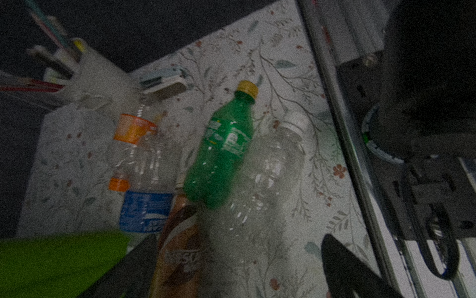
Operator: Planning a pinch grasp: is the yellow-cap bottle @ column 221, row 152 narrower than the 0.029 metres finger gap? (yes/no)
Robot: no
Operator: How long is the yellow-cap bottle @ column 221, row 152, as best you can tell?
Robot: around 0.155 metres
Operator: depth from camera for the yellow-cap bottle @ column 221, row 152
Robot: around 0.196 metres
